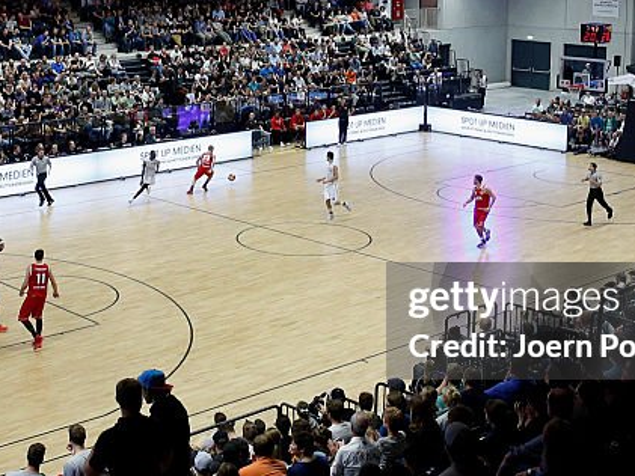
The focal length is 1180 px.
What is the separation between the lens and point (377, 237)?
24.5 metres

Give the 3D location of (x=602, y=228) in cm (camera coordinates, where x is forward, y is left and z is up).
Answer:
(2584, -609, 24)

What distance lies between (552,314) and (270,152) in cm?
1969

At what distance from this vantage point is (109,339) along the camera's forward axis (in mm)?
17988

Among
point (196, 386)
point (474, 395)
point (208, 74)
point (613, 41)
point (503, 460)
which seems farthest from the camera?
point (613, 41)

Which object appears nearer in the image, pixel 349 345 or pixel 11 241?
pixel 349 345

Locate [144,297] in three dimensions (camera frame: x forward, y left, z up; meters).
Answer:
(20.13, 2.97, -1.02)

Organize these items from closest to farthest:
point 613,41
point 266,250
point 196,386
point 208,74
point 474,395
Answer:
point 474,395, point 196,386, point 266,250, point 208,74, point 613,41

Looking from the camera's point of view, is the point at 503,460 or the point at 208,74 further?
the point at 208,74

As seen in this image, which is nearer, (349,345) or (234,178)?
(349,345)

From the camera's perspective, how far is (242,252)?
76.2 ft

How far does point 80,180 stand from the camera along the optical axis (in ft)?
96.1

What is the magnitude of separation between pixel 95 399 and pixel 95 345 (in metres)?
2.40

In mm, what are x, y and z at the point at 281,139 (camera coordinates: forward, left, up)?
(35573, 1105, 2993)

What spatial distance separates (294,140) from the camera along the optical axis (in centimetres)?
3604

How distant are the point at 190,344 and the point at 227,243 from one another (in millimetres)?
6278

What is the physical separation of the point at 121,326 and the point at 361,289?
4436 mm

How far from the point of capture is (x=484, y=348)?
13776mm

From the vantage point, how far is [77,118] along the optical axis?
31192 mm

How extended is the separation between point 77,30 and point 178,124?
623cm

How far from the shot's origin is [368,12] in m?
45.3

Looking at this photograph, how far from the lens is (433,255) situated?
23.3 metres

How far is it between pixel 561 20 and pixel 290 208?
83.9 feet
